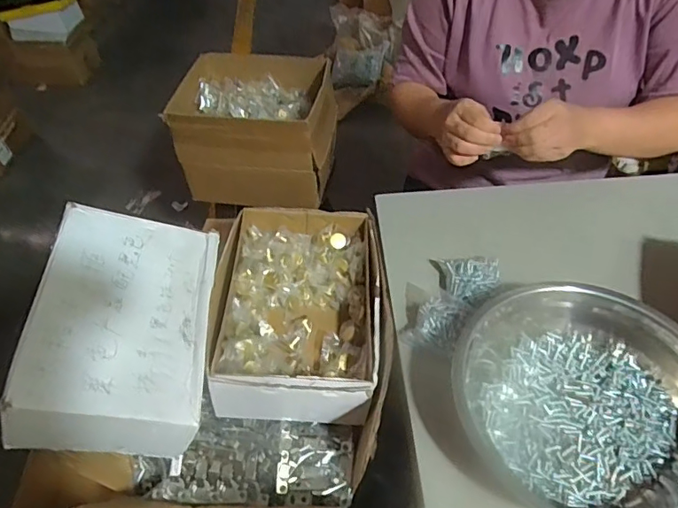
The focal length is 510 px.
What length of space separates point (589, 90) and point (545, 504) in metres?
0.582

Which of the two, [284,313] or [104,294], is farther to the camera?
[284,313]

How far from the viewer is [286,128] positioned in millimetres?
978

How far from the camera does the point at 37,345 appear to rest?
50.7cm

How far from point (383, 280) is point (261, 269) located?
0.168 meters

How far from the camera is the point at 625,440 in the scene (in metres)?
0.518

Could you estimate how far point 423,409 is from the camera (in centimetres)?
54.8

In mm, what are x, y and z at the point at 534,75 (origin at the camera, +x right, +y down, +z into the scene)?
(294, -270, 783)

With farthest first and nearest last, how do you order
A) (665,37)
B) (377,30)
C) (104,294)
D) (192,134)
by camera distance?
(377,30) > (192,134) > (665,37) > (104,294)

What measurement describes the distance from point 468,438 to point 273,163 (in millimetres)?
730

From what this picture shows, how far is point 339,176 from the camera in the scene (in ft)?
7.299

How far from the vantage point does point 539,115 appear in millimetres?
646

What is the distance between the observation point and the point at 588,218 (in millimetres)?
718

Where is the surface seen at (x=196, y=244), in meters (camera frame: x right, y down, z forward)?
(-0.194, -0.013, 0.676)

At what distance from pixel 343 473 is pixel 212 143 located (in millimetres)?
687

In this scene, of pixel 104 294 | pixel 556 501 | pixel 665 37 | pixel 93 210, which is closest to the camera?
pixel 556 501

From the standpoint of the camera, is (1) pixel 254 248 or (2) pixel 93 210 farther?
(1) pixel 254 248

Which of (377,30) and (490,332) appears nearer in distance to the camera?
(490,332)

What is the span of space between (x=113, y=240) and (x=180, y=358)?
0.586 ft

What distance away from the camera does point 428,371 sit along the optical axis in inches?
22.07

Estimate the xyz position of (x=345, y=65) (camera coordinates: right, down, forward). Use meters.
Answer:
(0.023, -0.796, 2.146)

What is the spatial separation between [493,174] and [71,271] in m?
0.694

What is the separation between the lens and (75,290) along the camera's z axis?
561mm
